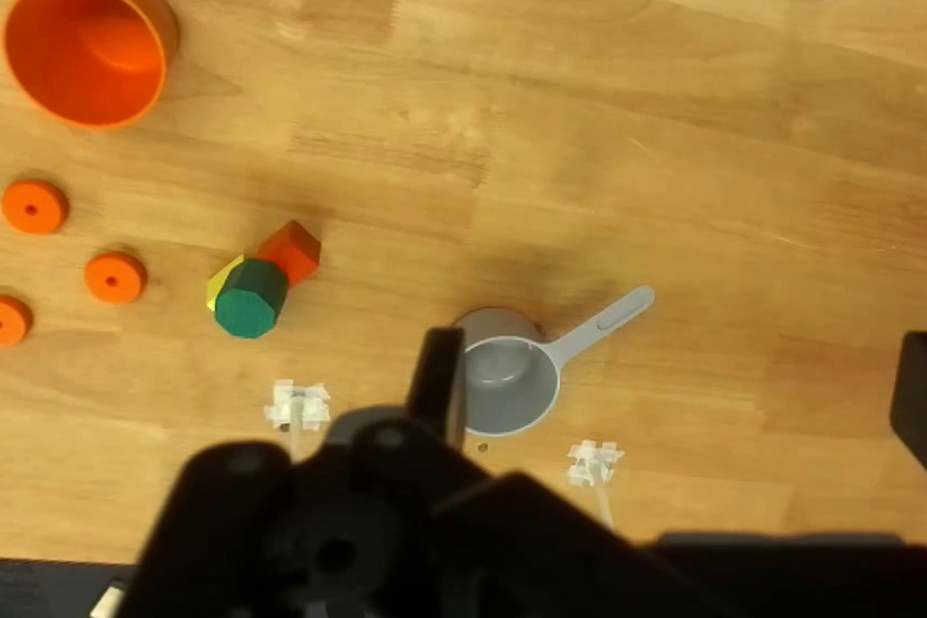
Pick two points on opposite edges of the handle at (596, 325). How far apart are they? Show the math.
Real size ≈ 8.7 cm
Opposite edges: (551, 358), (651, 287)
Size in pixels = √((651 − 551)² + (358 − 287)²) = 123 px
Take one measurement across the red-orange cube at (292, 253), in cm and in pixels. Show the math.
Real size ≈ 3.7 cm
Opposite edges: (272, 235), (312, 272)
Size in pixels = √((312 − 272)² + (272 − 235)²) = 54 px
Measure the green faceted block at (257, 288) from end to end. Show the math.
Real size ≈ 5.2 cm
Opposite edges: (232, 335), (271, 262)
Size in pixels = √((271 − 232)² + (335 − 262)²) = 83 px
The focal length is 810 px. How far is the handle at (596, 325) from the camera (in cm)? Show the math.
Depth = focal length × real size ÷ size in pixels = 810 × 8.7 ÷ 123 = 57.3 cm
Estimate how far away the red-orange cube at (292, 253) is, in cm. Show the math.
Depth = focal length × real size ÷ size in pixels = 810 × 3.7 ÷ 54 = 55.5 cm
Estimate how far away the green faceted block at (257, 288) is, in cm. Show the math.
Depth = focal length × real size ÷ size in pixels = 810 × 5.2 ÷ 83 = 50.7 cm
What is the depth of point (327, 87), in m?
0.526
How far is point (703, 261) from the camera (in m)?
0.633
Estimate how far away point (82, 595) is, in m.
0.904
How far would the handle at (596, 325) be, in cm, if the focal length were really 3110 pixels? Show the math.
Depth = focal length × real size ÷ size in pixels = 3110 × 8.7 ÷ 123 = 220.0 cm
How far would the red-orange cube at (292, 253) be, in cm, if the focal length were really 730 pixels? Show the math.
Depth = focal length × real size ÷ size in pixels = 730 × 3.7 ÷ 54 = 50.0 cm
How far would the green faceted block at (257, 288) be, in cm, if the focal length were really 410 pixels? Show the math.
Depth = focal length × real size ÷ size in pixels = 410 × 5.2 ÷ 83 = 25.7 cm
